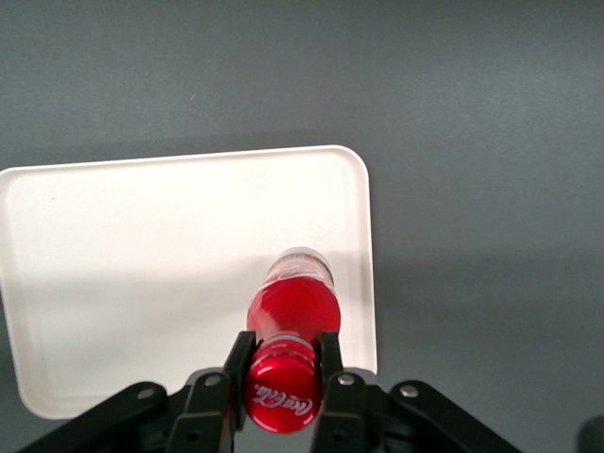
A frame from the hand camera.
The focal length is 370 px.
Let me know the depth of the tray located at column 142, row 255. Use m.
0.38 m
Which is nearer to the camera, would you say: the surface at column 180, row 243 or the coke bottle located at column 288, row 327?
The coke bottle located at column 288, row 327
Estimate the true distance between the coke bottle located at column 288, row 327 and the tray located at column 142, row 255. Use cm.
27 cm
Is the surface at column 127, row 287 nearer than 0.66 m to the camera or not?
Yes
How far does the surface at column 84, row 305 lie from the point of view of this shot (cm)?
38 cm
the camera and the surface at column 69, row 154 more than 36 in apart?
No
